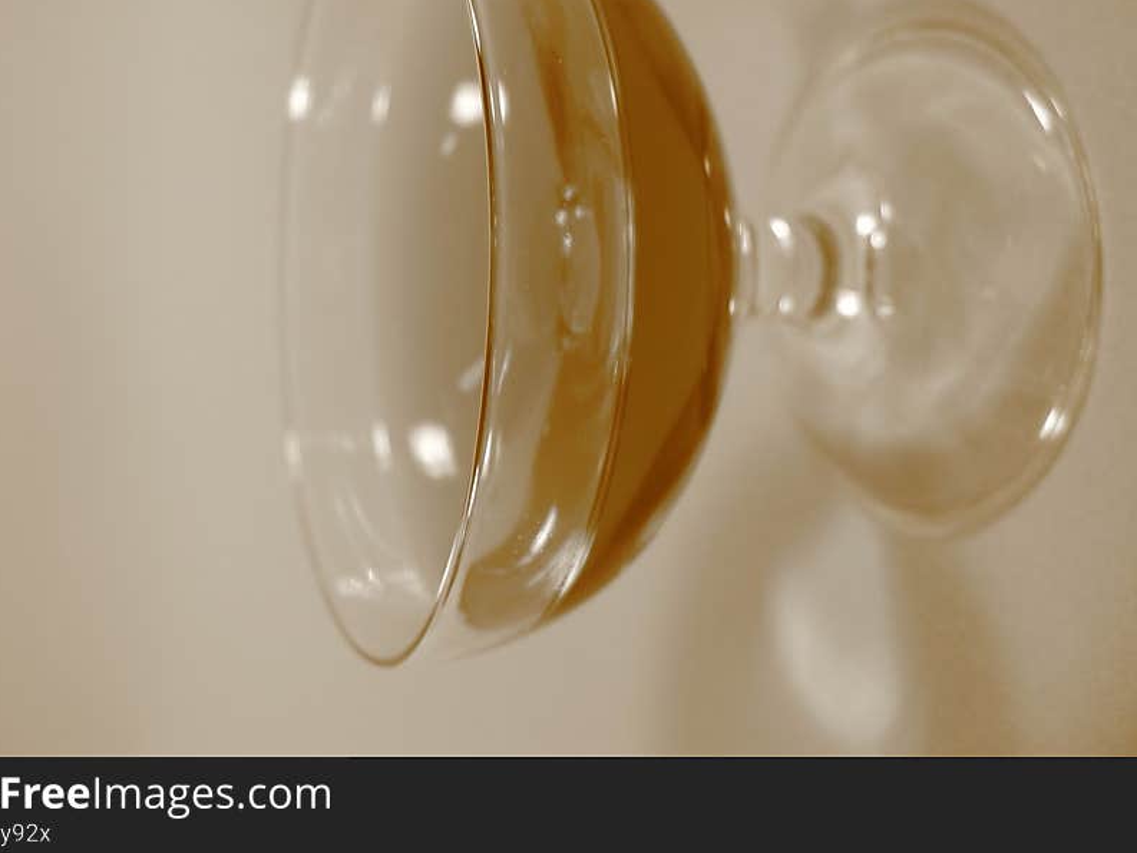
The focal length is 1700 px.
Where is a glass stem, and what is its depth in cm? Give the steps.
Position in the image: (789, 268)
Edges: (734, 242), (859, 298)
Span in pixels = √((859 - 734)² + (298 - 242)²) = 137 px
Actual span ≈ 1.9 cm
Distance = focal length × actual span / span in pixels = 1700 × 1.9 / 137 = 23.6 cm
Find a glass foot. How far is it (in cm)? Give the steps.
Position in the image: (938, 263)
Edges: (929, 0), (947, 529)
Span in pixels = √((947 - 929)² + (529 - 0)²) = 529 px
Actual span ≈ 7.0 cm
Distance = focal length × actual span / span in pixels = 1700 × 7.0 / 529 = 22.5 cm
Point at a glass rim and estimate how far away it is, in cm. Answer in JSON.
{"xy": [492, 260], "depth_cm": 16.3}
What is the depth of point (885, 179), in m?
0.228
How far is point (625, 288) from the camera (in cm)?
16.9
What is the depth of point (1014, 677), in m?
0.221
